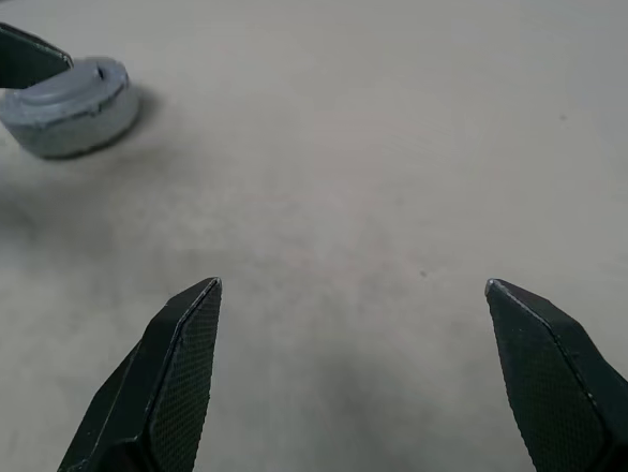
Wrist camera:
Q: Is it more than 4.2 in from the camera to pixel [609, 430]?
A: No.
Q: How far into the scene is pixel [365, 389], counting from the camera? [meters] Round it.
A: 0.16
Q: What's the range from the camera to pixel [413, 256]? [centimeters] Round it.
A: 20
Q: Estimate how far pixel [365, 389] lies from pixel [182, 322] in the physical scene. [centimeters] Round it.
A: 10
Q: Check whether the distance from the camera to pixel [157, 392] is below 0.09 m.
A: Yes.
